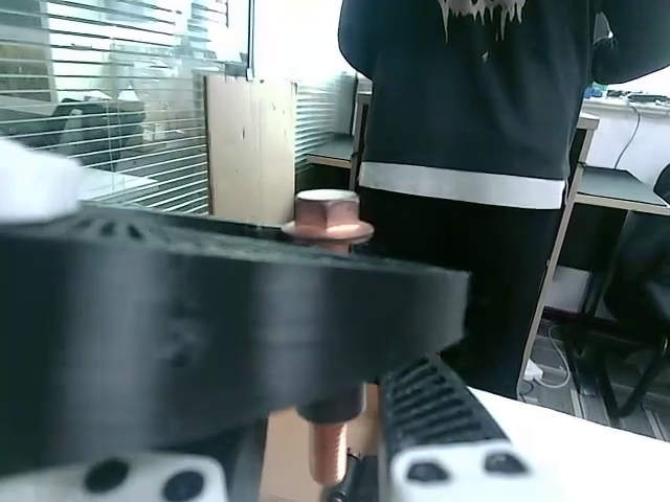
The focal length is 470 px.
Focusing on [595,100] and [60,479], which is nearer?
[60,479]

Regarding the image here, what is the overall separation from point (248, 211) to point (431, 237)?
0.615 m

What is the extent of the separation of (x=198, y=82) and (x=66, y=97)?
0.339 meters

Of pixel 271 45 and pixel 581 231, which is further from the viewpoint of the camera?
pixel 581 231

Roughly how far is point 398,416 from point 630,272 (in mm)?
2009

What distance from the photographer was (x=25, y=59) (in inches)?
29.62

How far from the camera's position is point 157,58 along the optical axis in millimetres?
996

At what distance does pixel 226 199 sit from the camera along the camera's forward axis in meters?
1.251

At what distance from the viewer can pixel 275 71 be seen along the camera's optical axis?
1.401 metres

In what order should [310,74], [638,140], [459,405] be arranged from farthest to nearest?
[638,140] > [310,74] > [459,405]

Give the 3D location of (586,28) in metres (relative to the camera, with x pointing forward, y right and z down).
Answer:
(0.808, 0.414, -0.380)

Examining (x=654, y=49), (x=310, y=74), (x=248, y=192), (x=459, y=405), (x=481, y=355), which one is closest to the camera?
(x=459, y=405)

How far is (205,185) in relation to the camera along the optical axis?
3.928 ft

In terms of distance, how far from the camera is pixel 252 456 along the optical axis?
91 mm

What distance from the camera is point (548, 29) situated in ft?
2.552

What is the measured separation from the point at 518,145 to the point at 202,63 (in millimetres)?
748

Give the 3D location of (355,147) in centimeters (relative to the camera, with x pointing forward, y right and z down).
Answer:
(119.7, 2.7, -26.2)

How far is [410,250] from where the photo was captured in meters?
0.980

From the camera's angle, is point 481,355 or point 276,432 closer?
point 276,432

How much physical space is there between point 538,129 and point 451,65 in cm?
18.6

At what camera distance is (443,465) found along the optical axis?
77 mm

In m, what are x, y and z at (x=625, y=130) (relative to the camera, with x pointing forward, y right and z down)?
(1.914, 1.135, -0.489)

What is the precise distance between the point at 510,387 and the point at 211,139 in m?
0.907
